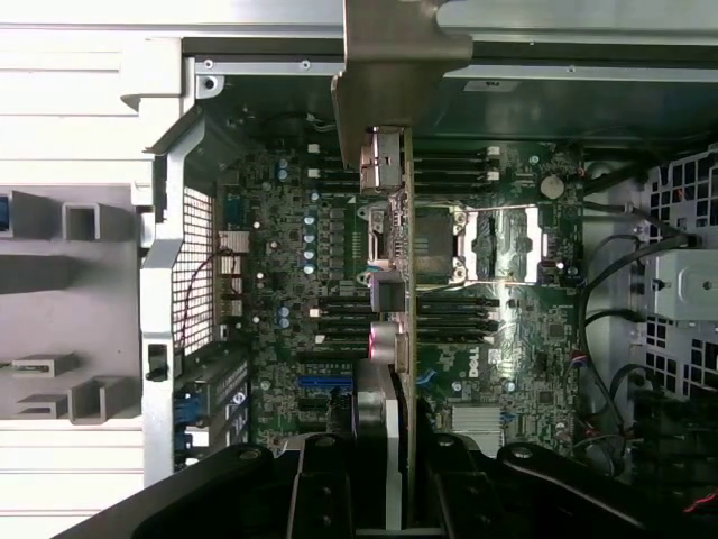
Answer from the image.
depth of point (27, 63): 39.0 cm
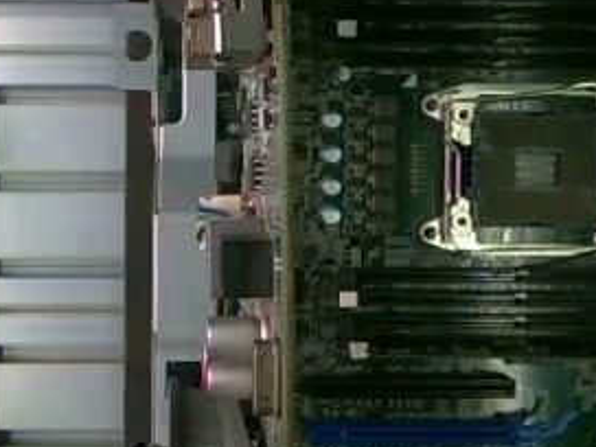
depth of point (491, 380): 39.4 cm
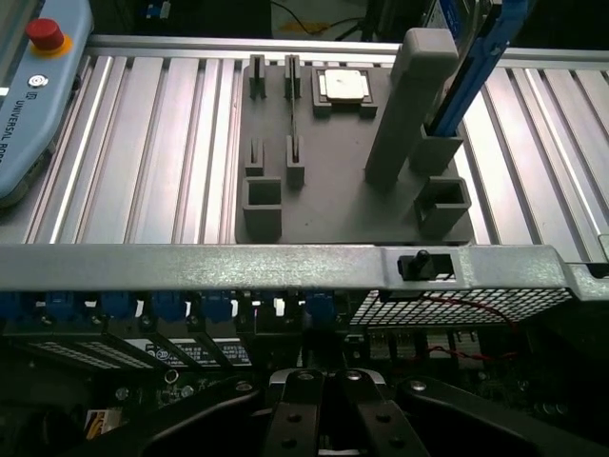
depth of point (15, 144): 31.3 cm
